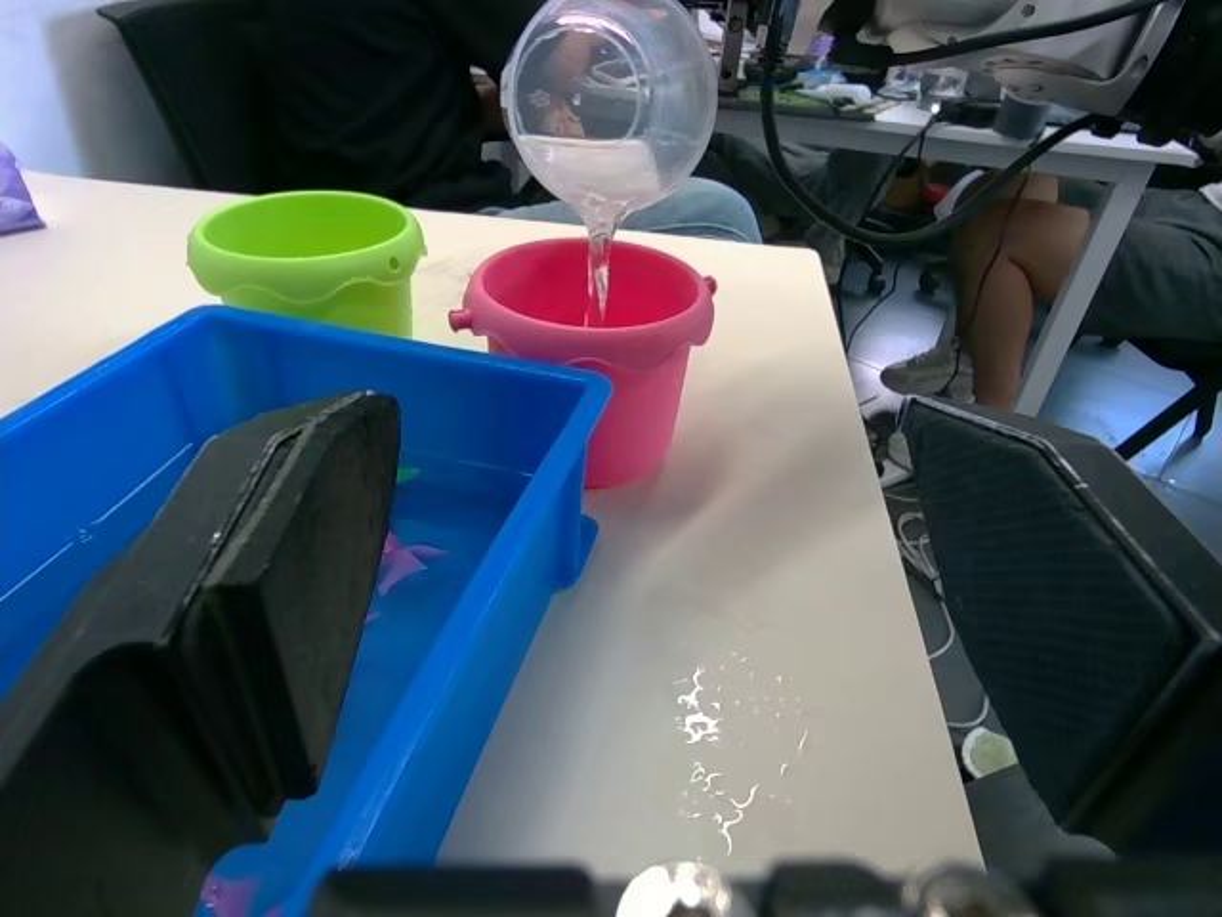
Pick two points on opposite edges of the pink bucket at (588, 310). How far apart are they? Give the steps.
Real size ≈ 11.6 cm
Opposite edges: (530, 242), (677, 416)
Size in the image = sqrt((677 - 530)^2 + (416 - 242)^2) = 228 px
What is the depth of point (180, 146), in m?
0.856
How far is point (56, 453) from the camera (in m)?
0.270
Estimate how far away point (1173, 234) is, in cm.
125.1
